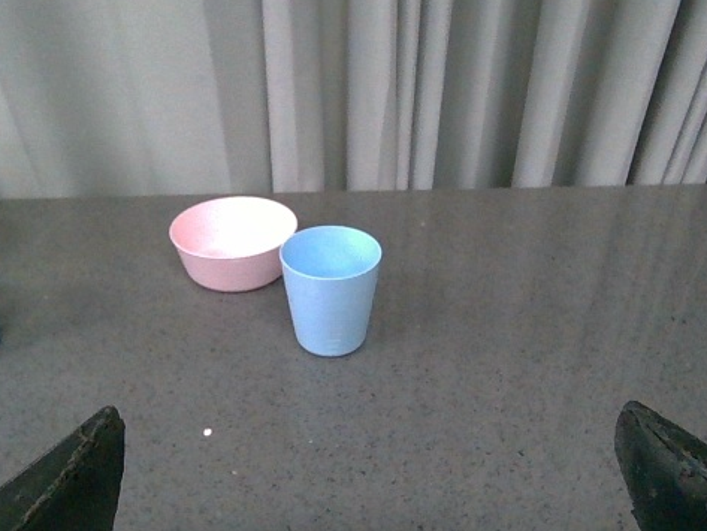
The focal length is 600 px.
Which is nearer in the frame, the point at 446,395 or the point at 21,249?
the point at 446,395

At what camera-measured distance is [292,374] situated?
0.449 meters

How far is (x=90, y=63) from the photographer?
2.143 ft

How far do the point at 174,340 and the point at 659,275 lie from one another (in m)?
0.451

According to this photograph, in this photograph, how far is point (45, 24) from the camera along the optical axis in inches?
24.63

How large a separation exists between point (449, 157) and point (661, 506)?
0.683m

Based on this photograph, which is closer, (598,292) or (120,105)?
(598,292)

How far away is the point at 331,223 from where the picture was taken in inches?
25.86

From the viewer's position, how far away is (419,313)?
0.519m

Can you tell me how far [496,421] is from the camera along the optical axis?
0.413 meters

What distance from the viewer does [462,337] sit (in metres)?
0.492

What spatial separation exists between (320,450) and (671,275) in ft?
1.288

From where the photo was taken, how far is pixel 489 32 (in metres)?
0.654

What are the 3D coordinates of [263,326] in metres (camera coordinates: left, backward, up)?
(0.076, -0.497, -0.052)

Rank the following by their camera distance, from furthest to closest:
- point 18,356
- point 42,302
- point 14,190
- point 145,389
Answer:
point 14,190, point 42,302, point 18,356, point 145,389

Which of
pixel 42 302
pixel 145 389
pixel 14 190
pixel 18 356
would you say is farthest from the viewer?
pixel 14 190

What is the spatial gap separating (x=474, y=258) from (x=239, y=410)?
294 millimetres

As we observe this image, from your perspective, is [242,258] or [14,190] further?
[14,190]

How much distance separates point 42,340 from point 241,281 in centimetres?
17.3

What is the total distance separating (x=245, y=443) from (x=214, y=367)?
83 mm

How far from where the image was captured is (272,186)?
745 millimetres

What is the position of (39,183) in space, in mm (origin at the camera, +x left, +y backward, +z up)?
(385, -710, 101)

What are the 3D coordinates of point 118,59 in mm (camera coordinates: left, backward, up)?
(259, -649, 228)
